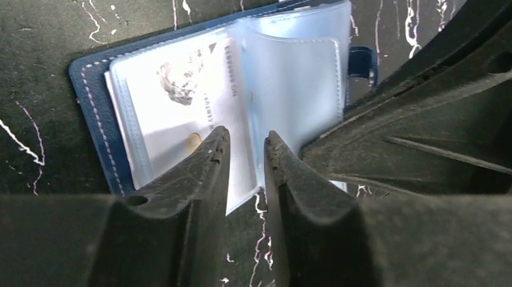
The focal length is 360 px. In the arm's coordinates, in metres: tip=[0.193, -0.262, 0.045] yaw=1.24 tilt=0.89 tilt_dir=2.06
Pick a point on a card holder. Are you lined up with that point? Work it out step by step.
Card holder: pixel (243, 73)
Going straight down, the gripper lands at: (211, 120)
Offset right in the image ~ 0.019 m
Offset up in the image ~ 0.020 m
Image right, in the arm's axes = (cos(yaw), sin(yaw)) = (cos(1.24), sin(1.24)) = (0.325, 0.946)
Image up, in the arm's axes = (-sin(yaw), cos(yaw)) = (-0.946, 0.325)
Move = offset right * image right + offset up * image up = 0.019 * (0.325, 0.946) + 0.020 * (-0.946, 0.325) = (-0.013, 0.024) m
Goal = tip + move = (0.193, -0.262) + (-0.013, 0.024) = (0.180, -0.238) m
Length of the move = sqrt((-0.013)**2 + 0.024**2) = 0.027 m
Lined up (within 0.02 m)? 0.027 >= 0.02, so no
